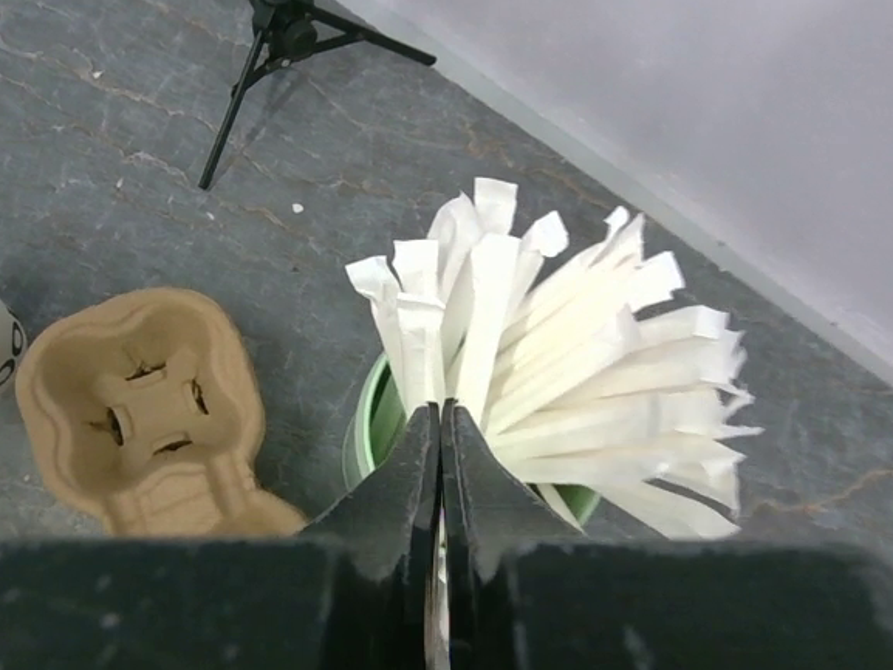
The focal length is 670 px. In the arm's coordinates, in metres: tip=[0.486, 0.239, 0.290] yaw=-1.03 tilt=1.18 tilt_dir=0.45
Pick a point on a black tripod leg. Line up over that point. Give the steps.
Black tripod leg: pixel (248, 67)
Going straight down, the gripper lands at: (349, 496)
Error right in the image ≈ -0.077 m
Error up in the image ≈ 0.254 m
Image right, in the arm's axes = (cos(yaw), sin(yaw)) = (cos(-1.03), sin(-1.03)) = (0.515, -0.857)
Image up, in the arm's axes = (-sin(yaw), cos(yaw)) = (0.857, 0.515)
Move = error right × image right + error up × image up = -0.077 × (0.515, -0.857) + 0.254 × (0.857, 0.515) = (0.178, 0.197) m
Goal = tip + move = (0.486, 0.239) + (0.178, 0.197) = (0.664, 0.436) m
Length of the move = √(0.178² + 0.197²) = 0.266 m
Lined up already (within 0.02 m)? 0.266 ≥ 0.02, so no
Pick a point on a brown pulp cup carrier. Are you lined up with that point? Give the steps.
Brown pulp cup carrier: pixel (135, 384)
Going straight down, the gripper lands at: (349, 496)
Error right in the image ≈ -0.121 m
Error up in the image ≈ 0.055 m
Image right, in the arm's axes = (cos(yaw), sin(yaw)) = (cos(-1.03), sin(-1.03)) = (0.515, -0.857)
Image up, in the arm's axes = (-sin(yaw), cos(yaw)) = (0.857, 0.515)
Move = error right × image right + error up × image up = -0.121 × (0.515, -0.857) + 0.055 × (0.857, 0.515) = (-0.015, 0.132) m
Goal = tip + move = (0.486, 0.239) + (-0.015, 0.132) = (0.471, 0.371) m
Length of the move = √((-0.015)² + 0.132²) = 0.133 m
Lined up (within 0.02 m)? 0.133 ≥ 0.02, so no
